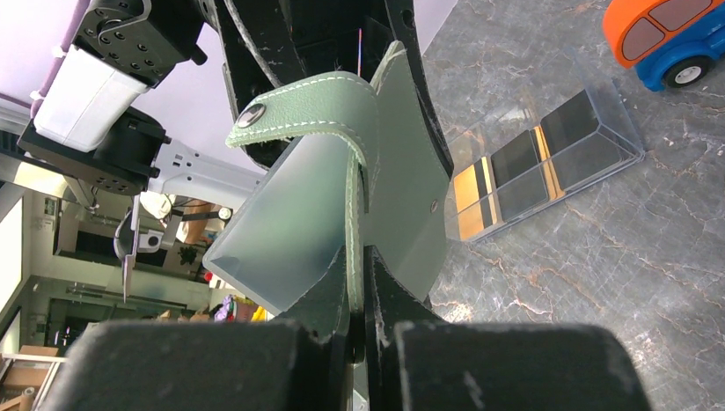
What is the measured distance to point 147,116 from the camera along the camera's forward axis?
47.5cm

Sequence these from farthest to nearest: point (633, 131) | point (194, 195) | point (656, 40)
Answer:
point (194, 195) > point (633, 131) > point (656, 40)

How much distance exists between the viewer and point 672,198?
27.0cm

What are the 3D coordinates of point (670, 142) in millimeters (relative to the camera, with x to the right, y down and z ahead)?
(231, -48, 282)

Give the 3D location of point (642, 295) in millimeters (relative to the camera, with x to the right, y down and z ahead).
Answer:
(200, 64, 268)

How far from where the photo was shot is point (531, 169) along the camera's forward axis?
363mm

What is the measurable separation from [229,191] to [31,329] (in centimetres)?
500.1

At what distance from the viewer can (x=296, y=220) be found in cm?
13.2

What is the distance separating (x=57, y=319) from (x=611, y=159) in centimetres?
538.0

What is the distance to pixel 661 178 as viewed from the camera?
27.9cm

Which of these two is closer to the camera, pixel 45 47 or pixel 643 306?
pixel 643 306

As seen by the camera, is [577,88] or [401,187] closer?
[401,187]

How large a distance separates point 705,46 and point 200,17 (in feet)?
1.145

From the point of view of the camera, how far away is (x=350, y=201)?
10.3cm

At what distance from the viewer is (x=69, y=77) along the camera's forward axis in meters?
0.305

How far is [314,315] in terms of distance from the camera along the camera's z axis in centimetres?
8.0

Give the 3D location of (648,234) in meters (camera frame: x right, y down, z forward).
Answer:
(0.211, 0.021, 0.276)

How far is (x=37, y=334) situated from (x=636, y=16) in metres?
5.448

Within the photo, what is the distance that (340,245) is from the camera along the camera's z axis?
13.2cm

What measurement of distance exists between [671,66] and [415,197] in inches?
10.05

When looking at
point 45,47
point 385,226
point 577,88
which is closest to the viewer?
point 385,226

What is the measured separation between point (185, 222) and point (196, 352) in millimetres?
1020

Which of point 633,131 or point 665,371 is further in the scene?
point 633,131
